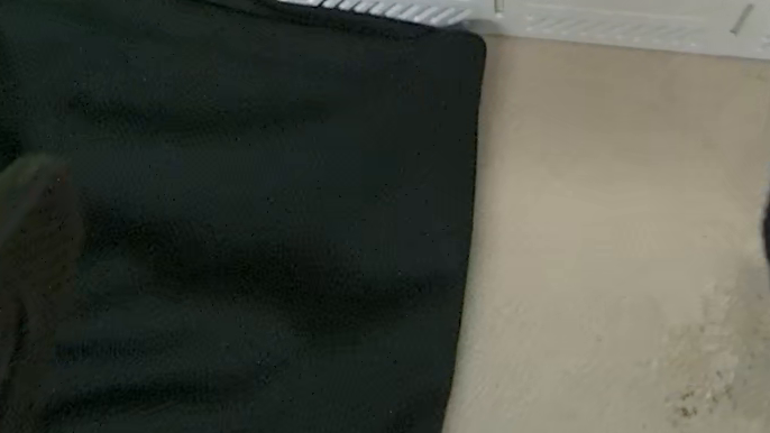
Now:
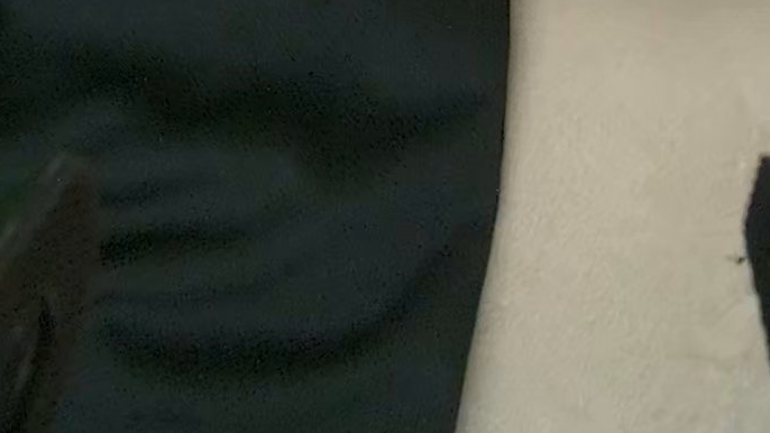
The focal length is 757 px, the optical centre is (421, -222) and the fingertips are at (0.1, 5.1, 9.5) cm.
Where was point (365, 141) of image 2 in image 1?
[338, 313]
